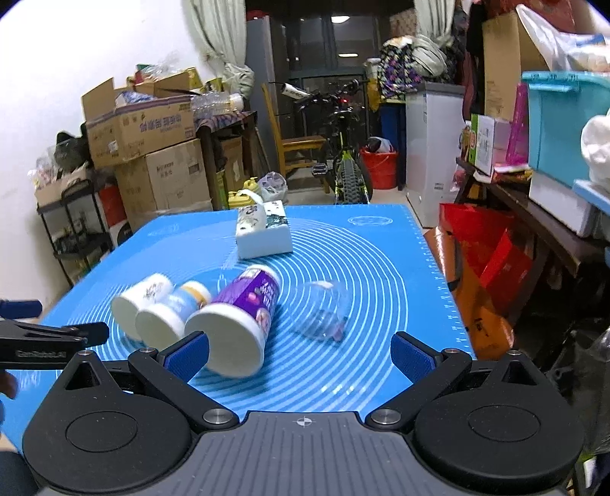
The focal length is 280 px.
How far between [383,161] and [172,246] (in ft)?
6.214

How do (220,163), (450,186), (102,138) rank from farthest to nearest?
(220,163) → (450,186) → (102,138)

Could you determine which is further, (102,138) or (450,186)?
(450,186)

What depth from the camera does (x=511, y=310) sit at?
0.624m

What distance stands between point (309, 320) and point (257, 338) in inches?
4.16

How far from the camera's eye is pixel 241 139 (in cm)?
177.7

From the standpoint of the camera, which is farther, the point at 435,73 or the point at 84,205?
the point at 435,73

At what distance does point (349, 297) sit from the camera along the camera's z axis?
0.365 metres

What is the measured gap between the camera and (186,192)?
1252mm

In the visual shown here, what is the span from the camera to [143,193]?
3.499 feet

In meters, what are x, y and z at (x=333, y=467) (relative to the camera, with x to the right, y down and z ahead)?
(0.005, 0.036, 0.042)

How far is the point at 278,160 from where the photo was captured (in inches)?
82.17

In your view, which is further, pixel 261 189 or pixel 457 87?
pixel 261 189

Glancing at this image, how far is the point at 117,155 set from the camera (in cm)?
89.5

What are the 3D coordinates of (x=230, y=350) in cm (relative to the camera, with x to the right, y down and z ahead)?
(-6.7, 7.5, 25.0)

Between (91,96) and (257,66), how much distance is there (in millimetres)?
1637

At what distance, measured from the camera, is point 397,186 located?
2.122 m

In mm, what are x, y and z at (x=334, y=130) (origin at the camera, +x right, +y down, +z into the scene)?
(179, -785, 1478)

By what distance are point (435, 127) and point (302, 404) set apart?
1.453 meters

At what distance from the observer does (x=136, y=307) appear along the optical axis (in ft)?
0.958

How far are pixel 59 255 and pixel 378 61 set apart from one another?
2754 millimetres

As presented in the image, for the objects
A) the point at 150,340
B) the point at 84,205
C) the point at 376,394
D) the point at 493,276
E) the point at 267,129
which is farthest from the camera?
the point at 267,129

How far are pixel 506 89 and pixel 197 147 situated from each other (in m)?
1.376
